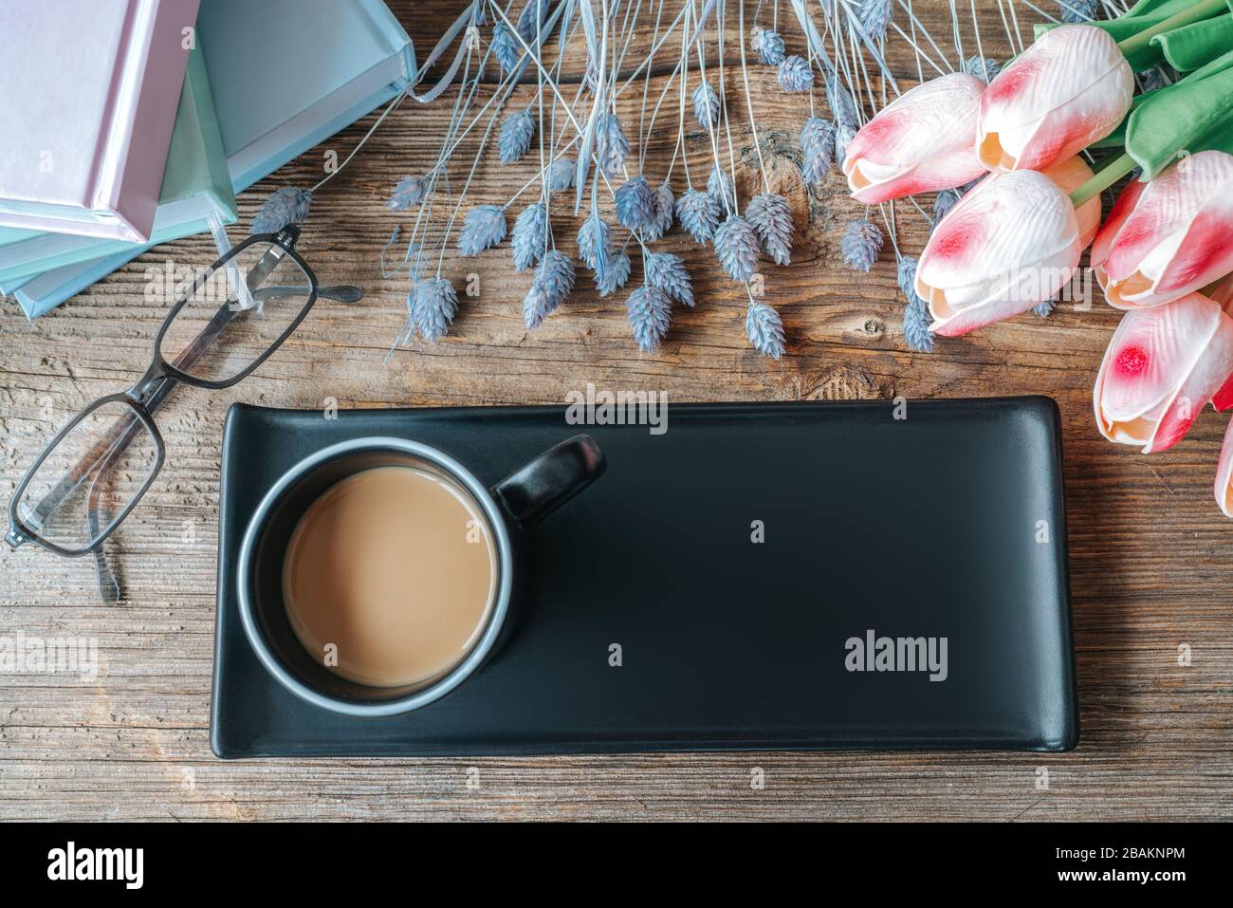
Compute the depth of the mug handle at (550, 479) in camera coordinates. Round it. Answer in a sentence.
That's 35 cm.

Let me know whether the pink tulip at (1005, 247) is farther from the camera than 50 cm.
nope

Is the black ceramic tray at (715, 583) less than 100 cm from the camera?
yep

